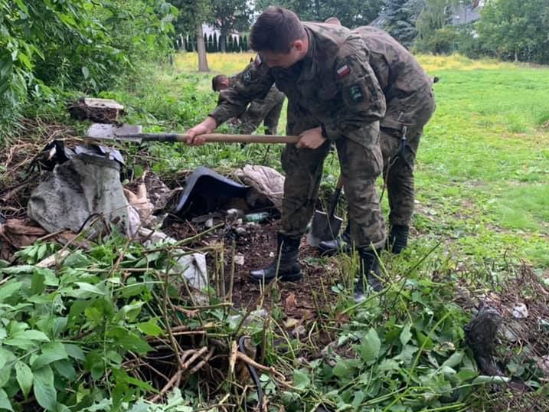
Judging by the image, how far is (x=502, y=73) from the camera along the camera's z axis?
782 inches

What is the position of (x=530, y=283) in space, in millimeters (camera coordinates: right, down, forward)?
(1311, 397, 2536)

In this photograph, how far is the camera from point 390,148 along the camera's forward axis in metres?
3.24

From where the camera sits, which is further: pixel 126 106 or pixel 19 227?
pixel 126 106

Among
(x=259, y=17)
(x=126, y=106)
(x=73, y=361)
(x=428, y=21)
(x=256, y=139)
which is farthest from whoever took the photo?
(x=428, y=21)

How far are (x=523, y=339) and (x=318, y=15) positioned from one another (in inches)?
1452

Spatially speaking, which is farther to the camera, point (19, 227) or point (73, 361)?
point (19, 227)

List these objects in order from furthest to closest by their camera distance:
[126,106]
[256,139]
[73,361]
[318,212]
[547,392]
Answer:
1. [126,106]
2. [318,212]
3. [256,139]
4. [547,392]
5. [73,361]

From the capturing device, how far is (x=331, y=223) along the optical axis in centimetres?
360

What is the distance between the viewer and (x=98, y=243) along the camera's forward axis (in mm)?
2425

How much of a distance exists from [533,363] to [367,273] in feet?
3.64

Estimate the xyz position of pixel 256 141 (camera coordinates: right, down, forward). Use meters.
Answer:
(-0.11, -0.41, 2.98)

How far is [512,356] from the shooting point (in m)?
2.09

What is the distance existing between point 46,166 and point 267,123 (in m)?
2.78

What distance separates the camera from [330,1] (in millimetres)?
36298

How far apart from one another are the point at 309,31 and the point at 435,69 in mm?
22391

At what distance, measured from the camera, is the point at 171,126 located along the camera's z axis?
5.71 m

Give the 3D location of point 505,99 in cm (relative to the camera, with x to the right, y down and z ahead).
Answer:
(576, -267, 1213)

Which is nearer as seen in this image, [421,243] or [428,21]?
[421,243]

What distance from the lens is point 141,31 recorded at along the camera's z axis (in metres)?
6.21

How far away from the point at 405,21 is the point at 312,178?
38154 millimetres

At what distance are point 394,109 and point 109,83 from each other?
4972 mm

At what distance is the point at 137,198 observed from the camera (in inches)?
134
